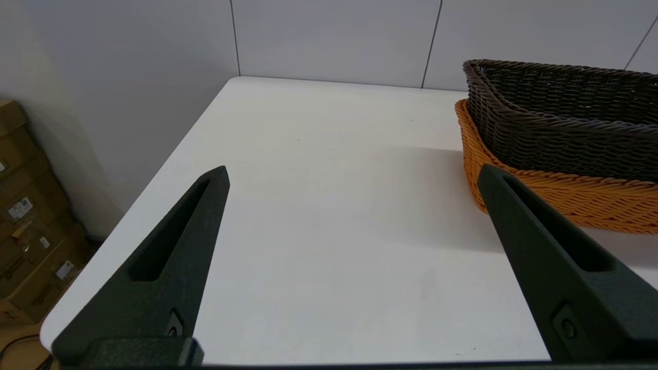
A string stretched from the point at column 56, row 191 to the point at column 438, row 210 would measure 115.4 cm.
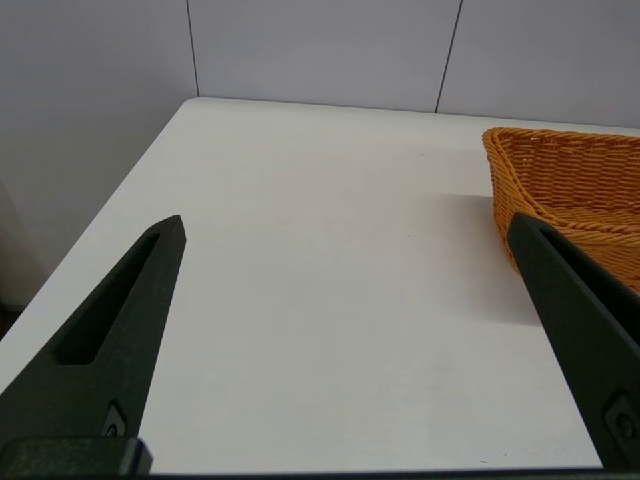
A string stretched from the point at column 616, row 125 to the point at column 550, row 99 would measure 13.2 cm.
